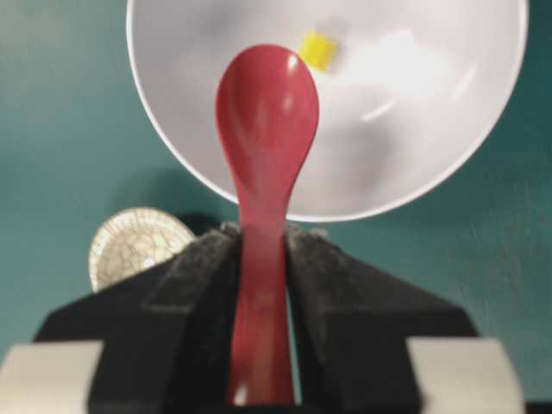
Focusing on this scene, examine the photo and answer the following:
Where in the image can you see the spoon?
(266, 113)

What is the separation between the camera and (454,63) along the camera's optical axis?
0.241m

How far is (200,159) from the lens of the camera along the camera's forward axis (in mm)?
242

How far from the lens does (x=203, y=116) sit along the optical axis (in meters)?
0.256

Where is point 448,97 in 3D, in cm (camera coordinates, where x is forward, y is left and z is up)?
(24.1, -7.5, 5.1)

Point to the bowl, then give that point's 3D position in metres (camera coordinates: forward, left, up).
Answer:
(431, 147), at (0.232, -0.066, 0.028)

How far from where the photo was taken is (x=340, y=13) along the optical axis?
0.257m

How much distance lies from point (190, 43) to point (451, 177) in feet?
0.460

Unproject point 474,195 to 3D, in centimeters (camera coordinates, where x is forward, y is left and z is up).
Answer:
(27.7, -10.0, 1.0)

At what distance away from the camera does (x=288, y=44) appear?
26.5cm

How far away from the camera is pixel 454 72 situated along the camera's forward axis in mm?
241

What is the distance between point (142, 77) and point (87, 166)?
0.089m

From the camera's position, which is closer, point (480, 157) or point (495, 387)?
point (495, 387)

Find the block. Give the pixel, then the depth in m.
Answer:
[316, 51], 0.259 m

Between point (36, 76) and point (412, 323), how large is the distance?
26.7 cm

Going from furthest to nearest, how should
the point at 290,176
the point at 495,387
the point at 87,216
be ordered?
the point at 87,216
the point at 290,176
the point at 495,387

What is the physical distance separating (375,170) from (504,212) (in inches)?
3.04

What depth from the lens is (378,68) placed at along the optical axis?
265mm

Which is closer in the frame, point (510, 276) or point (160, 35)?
point (160, 35)

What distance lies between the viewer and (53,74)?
290 millimetres
